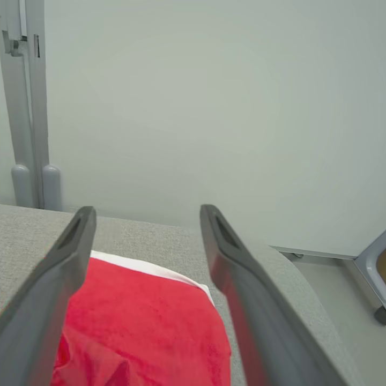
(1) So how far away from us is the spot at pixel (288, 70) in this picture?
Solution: I'd estimate 46.1 cm.
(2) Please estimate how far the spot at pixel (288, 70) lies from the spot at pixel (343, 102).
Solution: They're about 11.4 cm apart.
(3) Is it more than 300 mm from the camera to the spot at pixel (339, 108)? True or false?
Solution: true
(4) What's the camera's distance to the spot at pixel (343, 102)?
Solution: Roughly 49.7 cm from the viewpoint.
